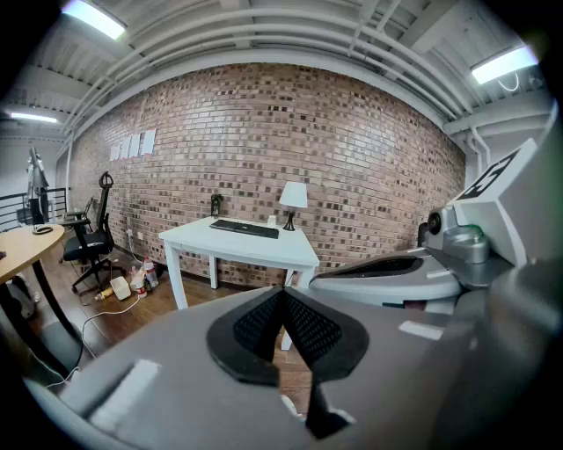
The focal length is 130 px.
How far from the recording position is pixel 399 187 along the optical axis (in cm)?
105.6

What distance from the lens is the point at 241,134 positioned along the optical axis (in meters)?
0.994

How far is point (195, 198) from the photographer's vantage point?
3.617 feet

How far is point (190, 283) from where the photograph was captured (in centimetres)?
121.4

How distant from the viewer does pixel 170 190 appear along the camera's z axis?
1.087 metres

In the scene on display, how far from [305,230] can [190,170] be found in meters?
1.198

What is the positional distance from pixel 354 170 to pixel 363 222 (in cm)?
48.4

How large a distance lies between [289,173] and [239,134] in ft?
1.829

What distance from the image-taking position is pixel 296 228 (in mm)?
1115

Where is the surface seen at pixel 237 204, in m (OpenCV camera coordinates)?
(-0.376, -0.162, 1.110)

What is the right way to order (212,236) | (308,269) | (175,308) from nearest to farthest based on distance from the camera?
1. (308,269)
2. (212,236)
3. (175,308)

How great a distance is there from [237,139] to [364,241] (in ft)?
4.920

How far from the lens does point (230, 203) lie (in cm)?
110.9

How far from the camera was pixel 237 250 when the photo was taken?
0.550 meters

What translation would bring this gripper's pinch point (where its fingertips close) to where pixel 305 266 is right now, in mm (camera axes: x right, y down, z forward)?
(105, 144, 466)

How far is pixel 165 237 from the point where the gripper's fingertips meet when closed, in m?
0.736

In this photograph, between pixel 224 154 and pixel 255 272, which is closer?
pixel 224 154

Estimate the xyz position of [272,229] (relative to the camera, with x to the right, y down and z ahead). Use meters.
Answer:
(-0.054, 0.044, 0.859)

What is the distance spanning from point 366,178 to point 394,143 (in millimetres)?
549

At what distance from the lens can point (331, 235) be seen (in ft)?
3.775

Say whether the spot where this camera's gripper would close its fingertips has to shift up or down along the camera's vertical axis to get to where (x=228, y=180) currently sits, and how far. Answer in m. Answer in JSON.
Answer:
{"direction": "up", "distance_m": 0.419}

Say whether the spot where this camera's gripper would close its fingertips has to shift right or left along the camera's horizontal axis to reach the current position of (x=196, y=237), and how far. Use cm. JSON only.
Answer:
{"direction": "left", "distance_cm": 42.7}

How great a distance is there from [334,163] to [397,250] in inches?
45.73

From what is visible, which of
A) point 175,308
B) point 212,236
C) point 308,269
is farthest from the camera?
point 175,308

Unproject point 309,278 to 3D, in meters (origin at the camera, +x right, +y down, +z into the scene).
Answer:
(0.134, 0.260, 0.590)

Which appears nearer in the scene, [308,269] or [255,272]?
[308,269]

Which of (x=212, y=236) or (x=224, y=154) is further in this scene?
(x=224, y=154)
